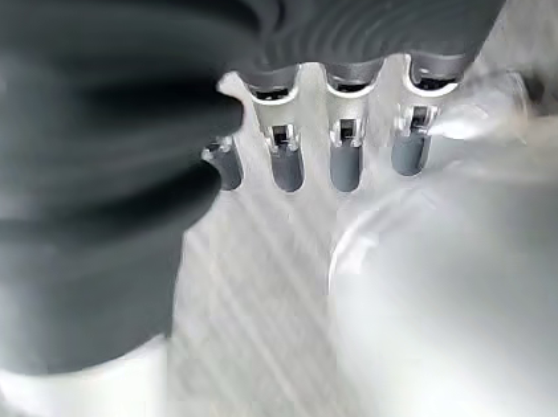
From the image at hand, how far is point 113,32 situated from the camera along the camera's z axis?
0.047 metres

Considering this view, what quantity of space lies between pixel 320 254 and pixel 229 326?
19.9 centimetres

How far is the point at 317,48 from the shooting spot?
0.295 feet

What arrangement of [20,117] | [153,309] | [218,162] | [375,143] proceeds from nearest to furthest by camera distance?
[20,117], [153,309], [218,162], [375,143]

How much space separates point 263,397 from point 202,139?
72.5 cm

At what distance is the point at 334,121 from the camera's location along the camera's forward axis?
18.3 centimetres

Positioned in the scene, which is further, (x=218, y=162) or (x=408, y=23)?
(x=218, y=162)

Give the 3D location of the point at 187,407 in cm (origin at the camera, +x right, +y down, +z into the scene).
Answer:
(-15.9, 35.1, 73.4)

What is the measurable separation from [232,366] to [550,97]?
0.660 m

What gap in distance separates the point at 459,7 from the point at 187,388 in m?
0.766

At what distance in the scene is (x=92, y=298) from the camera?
68 mm

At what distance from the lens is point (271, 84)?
13.2 cm

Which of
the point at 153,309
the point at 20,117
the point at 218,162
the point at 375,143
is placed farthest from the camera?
the point at 375,143

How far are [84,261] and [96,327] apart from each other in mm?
19

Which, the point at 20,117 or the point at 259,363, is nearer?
the point at 20,117

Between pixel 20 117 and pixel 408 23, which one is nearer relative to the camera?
pixel 20 117

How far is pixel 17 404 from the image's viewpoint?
82 millimetres

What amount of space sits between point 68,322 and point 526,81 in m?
0.690

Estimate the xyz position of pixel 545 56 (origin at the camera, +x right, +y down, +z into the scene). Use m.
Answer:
(0.389, -0.222, 0.585)

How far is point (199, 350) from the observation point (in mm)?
721

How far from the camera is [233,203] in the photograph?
0.688 m

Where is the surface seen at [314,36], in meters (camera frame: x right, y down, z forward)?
(0.007, -0.034, 0.084)

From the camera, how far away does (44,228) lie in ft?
0.179
